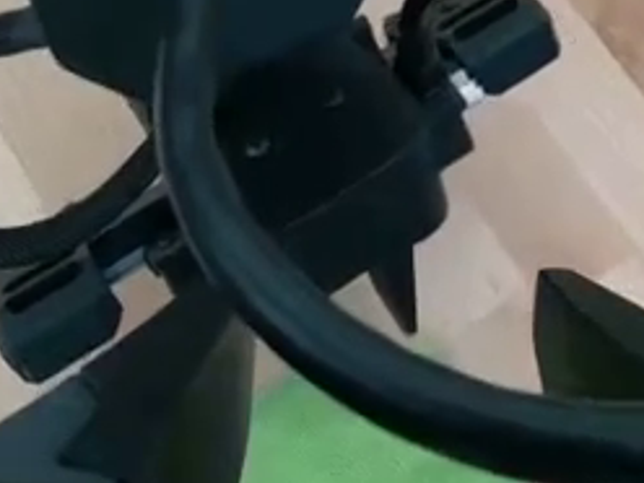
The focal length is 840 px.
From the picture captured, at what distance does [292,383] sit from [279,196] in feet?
0.507

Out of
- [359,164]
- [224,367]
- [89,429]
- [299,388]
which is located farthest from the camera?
[299,388]

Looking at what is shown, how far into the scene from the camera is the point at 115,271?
241 mm

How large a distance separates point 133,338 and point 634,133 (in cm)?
32.4

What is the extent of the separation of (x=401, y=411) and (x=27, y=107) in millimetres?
302

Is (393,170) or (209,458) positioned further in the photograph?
(393,170)

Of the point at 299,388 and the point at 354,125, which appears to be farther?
the point at 299,388

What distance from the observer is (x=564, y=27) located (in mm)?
367

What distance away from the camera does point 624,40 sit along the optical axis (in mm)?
370

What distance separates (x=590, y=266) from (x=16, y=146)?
9.27 inches

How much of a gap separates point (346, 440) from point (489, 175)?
12.1cm

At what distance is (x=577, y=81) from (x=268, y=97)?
0.220 metres

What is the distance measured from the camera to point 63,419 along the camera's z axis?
67mm

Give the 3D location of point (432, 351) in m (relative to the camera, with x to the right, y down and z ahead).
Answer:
(0.043, 0.042, 0.337)

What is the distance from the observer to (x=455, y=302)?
0.342m

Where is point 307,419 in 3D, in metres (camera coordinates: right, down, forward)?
(-0.005, 0.064, 0.319)

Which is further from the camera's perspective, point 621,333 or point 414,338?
point 414,338

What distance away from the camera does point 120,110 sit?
1.110 ft

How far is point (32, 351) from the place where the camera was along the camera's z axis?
0.725 feet

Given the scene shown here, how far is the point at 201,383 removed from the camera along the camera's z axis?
3.07 inches

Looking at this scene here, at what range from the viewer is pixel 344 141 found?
0.183 m

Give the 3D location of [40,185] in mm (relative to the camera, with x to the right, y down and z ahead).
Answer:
(-109, -22, 330)

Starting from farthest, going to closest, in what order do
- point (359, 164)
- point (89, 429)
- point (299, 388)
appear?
point (299, 388) > point (359, 164) > point (89, 429)
